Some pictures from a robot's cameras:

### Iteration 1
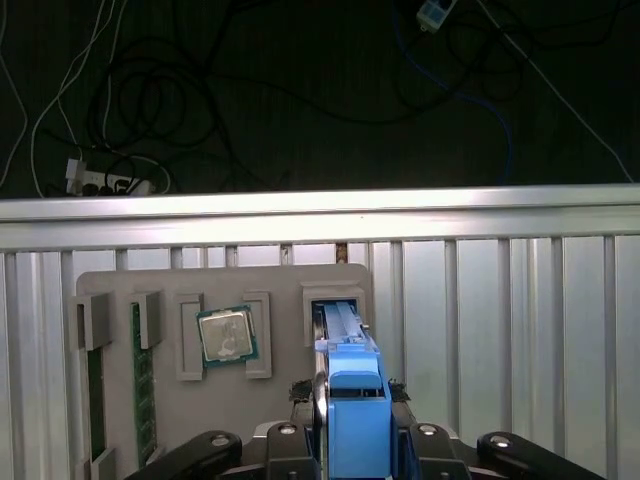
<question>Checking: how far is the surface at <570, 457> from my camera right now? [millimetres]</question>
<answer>Close to 294 mm.</answer>

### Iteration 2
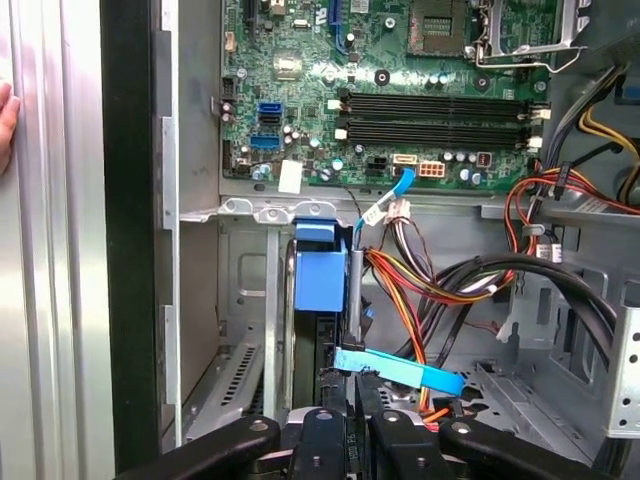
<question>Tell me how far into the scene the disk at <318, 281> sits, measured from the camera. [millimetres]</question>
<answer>About 179 mm from the camera.</answer>

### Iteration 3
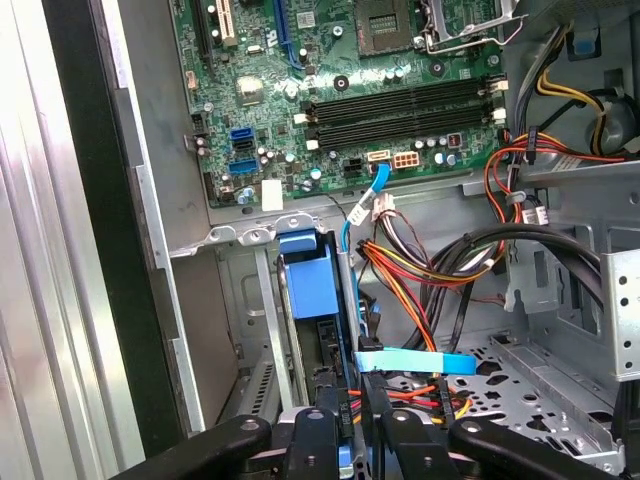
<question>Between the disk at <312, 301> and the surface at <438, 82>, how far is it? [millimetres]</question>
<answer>It comes to 225 mm.</answer>
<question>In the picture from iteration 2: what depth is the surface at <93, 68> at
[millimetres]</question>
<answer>About 325 mm.</answer>
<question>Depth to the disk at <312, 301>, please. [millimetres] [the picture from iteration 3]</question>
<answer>Estimated at 188 mm.</answer>

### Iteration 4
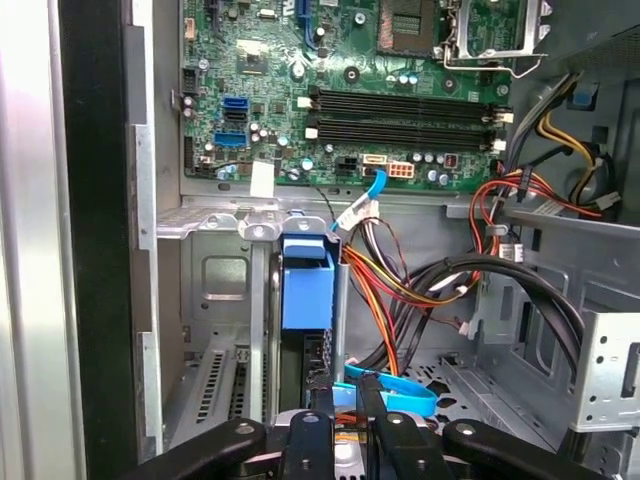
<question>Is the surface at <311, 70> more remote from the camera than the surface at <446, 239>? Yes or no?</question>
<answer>No</answer>
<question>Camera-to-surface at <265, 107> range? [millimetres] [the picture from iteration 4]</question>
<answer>It's 295 mm away.</answer>
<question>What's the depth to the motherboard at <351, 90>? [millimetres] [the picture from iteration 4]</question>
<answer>The camera is 300 mm from the motherboard at <351, 90>.</answer>
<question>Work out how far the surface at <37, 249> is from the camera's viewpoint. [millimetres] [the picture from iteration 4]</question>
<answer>Estimated at 307 mm.</answer>
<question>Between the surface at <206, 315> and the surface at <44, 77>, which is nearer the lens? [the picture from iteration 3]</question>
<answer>The nearer one is the surface at <206, 315>.</answer>
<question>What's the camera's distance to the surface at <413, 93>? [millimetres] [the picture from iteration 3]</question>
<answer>Estimated at 314 mm.</answer>
